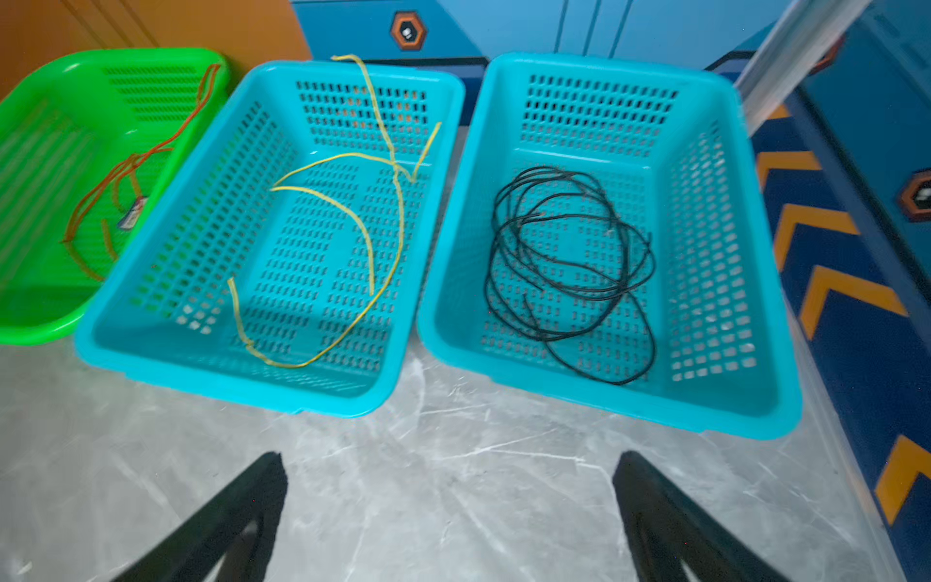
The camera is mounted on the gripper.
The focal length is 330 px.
In reality, the teal basket near (645,126) is 263 mm wide.
